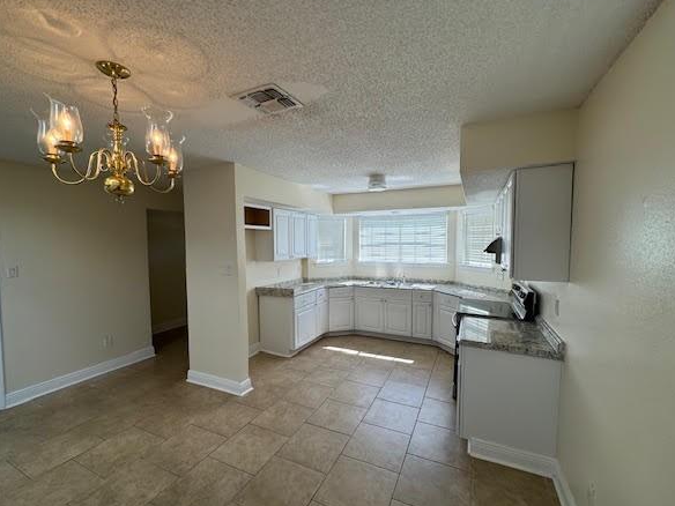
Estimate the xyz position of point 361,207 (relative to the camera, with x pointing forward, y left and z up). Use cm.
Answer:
(495, -39, 77)

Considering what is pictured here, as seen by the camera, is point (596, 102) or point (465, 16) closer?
point (465, 16)

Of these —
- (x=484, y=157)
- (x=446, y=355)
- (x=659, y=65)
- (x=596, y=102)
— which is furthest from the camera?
(x=446, y=355)

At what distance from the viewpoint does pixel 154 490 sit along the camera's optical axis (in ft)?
6.01

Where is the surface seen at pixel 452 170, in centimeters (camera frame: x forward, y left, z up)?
(342, -133, 95)

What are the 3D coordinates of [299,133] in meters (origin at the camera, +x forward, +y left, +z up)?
(2.27, 0.30, 0.93)

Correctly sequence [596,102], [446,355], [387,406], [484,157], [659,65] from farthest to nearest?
[446,355] → [387,406] → [484,157] → [596,102] → [659,65]

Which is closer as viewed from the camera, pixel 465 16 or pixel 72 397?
pixel 465 16

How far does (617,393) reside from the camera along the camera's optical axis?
49.8 inches

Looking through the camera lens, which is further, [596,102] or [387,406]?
[387,406]

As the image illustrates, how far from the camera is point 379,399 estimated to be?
118 inches

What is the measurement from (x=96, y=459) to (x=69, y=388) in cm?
162

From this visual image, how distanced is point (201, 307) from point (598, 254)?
3.46m

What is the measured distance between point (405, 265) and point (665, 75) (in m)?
4.41

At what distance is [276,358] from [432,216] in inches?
137

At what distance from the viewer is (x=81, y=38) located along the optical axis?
116 centimetres

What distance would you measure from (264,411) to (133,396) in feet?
4.87

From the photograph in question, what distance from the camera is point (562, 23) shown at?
115cm

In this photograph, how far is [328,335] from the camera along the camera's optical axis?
4.94 meters

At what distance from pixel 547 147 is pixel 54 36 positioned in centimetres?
264

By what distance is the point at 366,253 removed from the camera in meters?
5.66

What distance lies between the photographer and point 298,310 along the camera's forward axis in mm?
4120

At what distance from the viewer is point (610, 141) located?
4.73ft
